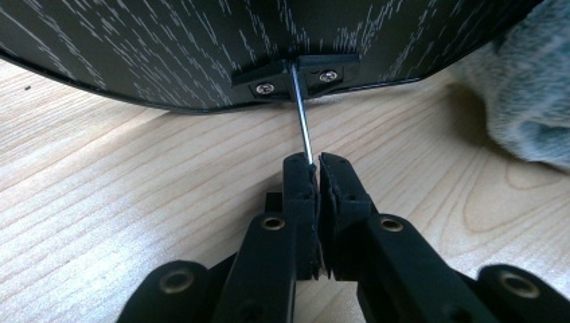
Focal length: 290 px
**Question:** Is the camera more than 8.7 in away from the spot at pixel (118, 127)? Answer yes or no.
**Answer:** No

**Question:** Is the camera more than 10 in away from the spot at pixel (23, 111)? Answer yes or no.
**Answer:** No

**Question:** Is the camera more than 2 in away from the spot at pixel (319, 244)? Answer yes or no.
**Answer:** Yes

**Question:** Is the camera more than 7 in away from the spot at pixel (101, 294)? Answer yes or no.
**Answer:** No

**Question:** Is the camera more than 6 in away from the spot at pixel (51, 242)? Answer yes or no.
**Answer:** No

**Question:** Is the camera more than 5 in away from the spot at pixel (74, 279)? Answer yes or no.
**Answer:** No

